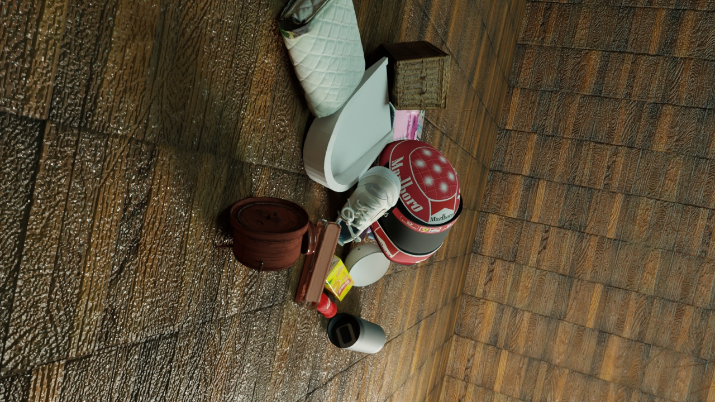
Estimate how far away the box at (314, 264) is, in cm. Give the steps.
Edge pixels: (330, 221), (304, 306)
Real size across the line of sight ~ 18.2 cm
Apparent size = sqrt((330 - 304)**2 + (306 - 221)**2) = 89 px
Focal length ~ 510 px
Depth = focal length * real size / apparent size = 510 * 18.2 / 89 = 104.3 cm
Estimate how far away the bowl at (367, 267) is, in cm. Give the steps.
Edge pixels: (353, 284), (387, 258)
Real size across the line of sight ~ 10.4 cm
Apparent size = sqrt((387 - 353)**2 + (284 - 258)**2) = 43 px
Depth = focal length * real size / apparent size = 510 * 10.4 / 43 = 123.3 cm
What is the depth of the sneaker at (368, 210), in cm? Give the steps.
Edge pixels: (337, 242), (400, 180)
Real size across the line of sight ~ 18.2 cm
Apparent size = sqrt((400 - 337)**2 + (242 - 180)**2) = 88 px
Depth = focal length * real size / apparent size = 510 * 18.2 / 88 = 105.5 cm
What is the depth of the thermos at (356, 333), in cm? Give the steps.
Edge pixels: (327, 326), (385, 342)
Real size across the line of sight ~ 15.4 cm
Apparent size = sqrt((385 - 327)**2 + (342 - 326)**2) = 60 px
Depth = focal length * real size / apparent size = 510 * 15.4 / 60 = 130.9 cm
